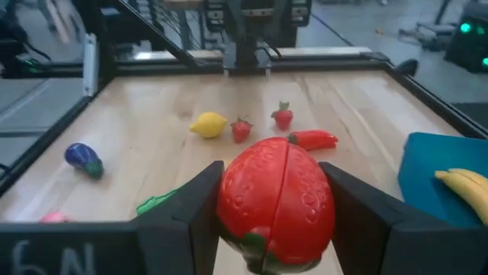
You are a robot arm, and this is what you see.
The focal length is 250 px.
position of the banana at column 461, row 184 wrt camera, x right, y down, z forward, units inches? (10.3, 2.3, 11.5)
so where's the red pepper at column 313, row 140 relative to the camera? x, y, z please, in inches, axes x right, y down, z forward. (4.3, 0.3, 15.3)
